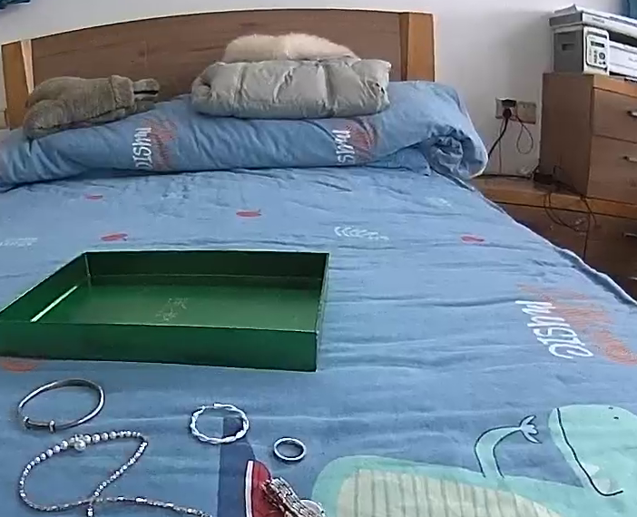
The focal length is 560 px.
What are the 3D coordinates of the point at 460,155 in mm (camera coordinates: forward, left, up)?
(1590, -416, 311)

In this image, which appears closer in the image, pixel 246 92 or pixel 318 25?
pixel 246 92

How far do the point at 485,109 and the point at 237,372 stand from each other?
1900mm

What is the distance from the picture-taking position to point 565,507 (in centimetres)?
29.4

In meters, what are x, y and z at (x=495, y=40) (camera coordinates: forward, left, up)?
(1.986, -0.697, 0.867)

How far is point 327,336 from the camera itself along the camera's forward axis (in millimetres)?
505

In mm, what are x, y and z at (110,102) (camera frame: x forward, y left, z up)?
(1513, 578, 477)

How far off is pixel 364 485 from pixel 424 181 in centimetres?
121.7

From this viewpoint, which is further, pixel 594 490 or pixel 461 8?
pixel 461 8

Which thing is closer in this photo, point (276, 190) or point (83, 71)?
point (276, 190)

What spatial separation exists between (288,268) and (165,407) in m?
0.286

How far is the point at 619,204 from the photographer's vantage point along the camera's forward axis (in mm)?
1757

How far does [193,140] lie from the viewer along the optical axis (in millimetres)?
1496

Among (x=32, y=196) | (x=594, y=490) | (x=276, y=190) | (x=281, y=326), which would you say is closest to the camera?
(x=594, y=490)

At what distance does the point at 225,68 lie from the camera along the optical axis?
1536mm

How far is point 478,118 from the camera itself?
2.066 metres

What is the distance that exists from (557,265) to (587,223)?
1127 mm

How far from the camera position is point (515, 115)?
6.755 feet

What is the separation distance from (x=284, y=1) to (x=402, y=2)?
1.399 ft

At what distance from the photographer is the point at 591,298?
65.3cm

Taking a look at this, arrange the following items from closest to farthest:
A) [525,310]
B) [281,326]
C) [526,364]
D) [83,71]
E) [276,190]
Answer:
1. [526,364]
2. [281,326]
3. [525,310]
4. [276,190]
5. [83,71]

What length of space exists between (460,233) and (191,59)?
4.455 ft

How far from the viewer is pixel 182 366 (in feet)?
1.431
